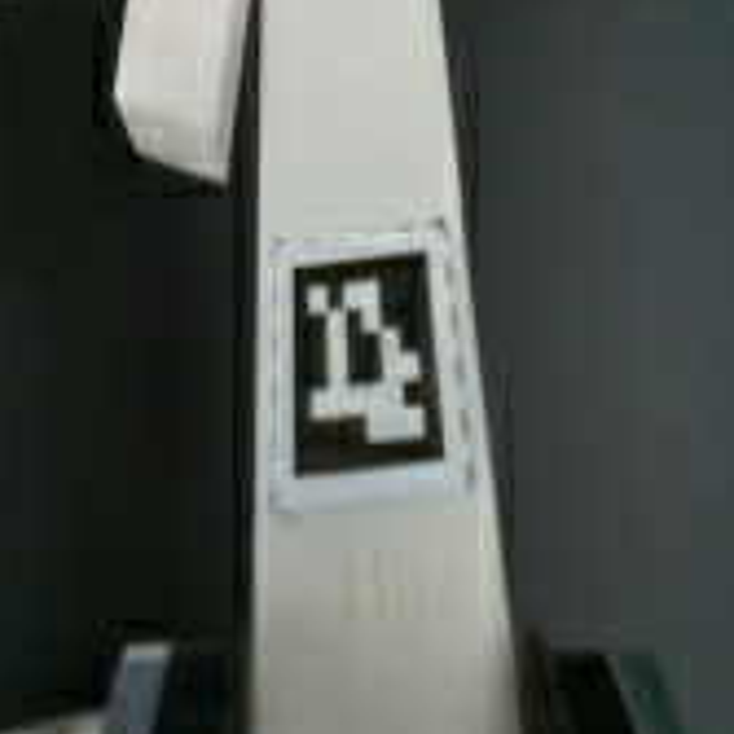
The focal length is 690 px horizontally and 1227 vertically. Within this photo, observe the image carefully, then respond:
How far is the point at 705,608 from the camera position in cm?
23.6

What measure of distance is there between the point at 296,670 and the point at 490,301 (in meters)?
0.164

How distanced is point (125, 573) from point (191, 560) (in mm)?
21

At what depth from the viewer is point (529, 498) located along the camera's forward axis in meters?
0.234

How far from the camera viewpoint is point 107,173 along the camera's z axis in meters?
0.230

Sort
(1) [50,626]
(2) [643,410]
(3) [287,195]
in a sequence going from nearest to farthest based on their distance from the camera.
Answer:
(3) [287,195], (1) [50,626], (2) [643,410]

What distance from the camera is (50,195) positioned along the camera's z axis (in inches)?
8.96

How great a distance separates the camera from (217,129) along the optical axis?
0.681 feet

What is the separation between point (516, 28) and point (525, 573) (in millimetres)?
108

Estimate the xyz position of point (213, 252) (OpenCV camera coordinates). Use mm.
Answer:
(-52, -22, 231)

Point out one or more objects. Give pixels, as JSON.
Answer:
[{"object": "held leg", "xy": [367, 375]}]

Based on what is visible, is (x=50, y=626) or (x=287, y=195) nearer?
(x=287, y=195)

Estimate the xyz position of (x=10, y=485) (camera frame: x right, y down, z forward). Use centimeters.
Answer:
(-11.3, 2.1, 21.8)

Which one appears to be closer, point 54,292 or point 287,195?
point 287,195

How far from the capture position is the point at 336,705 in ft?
0.281

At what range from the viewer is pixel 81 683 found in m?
0.215

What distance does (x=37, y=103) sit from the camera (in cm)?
23.0

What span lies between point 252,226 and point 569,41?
0.119 m
